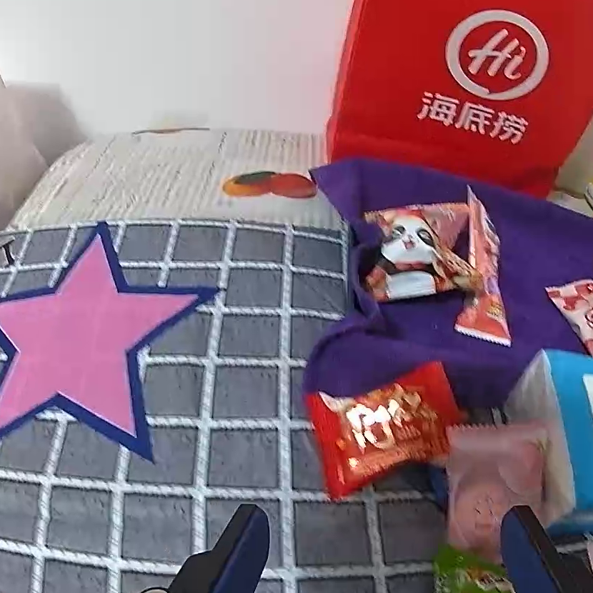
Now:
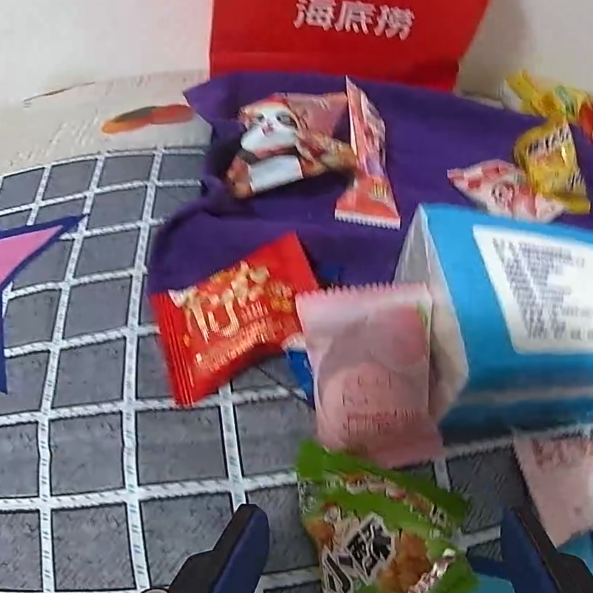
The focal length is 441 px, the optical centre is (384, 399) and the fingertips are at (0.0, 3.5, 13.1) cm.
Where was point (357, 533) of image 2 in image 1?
out of view
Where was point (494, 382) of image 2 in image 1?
[589, 508]
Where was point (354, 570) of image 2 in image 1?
out of view
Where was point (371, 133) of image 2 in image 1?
[490, 250]
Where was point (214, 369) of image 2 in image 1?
[367, 474]
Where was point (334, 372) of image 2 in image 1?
[469, 489]
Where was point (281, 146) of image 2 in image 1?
[419, 262]
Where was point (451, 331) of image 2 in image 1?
[562, 467]
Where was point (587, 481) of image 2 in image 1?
out of view
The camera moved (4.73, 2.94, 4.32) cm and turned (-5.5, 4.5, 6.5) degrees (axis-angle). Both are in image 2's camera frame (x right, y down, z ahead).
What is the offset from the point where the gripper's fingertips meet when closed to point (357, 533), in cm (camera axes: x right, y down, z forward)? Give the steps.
In image 1: out of view, so can't triangulate
Depth ≈ 12.4 cm
Right of the camera = (x − centre x) × depth / focal length = (357 − 384) × 12.4 / 441 = -0.8 cm
Down from the camera = (y − centre y) × depth / focal length = (533 − 399) × 12.4 / 441 = 3.8 cm
Offset = (right, down, depth) − fingertips = (-0.8, 3.8, 12.4) − (0.0, 3.5, 13.1) = (-0.8, 0.3, -0.7) cm
Is that point where the fingertips would close? yes
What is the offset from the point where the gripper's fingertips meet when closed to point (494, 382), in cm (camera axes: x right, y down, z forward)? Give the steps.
In image 1: (589, 508)
Lens distortion: too large to triangulate
Depth ≈ 15.5 cm
Right of the camera = (x − centre x) × depth / focal length = (494 − 384) × 15.5 / 441 = 3.9 cm
Down from the camera = (y − centre y) × depth / focal length = (382 − 399) × 15.5 / 441 = -0.6 cm
Offset = (right, down, depth) − fingertips = (3.9, -0.6, 15.5) − (0.0, 3.5, 13.1) = (3.9, -4.1, 2.4) cm
Is that point where the fingertips would close? no
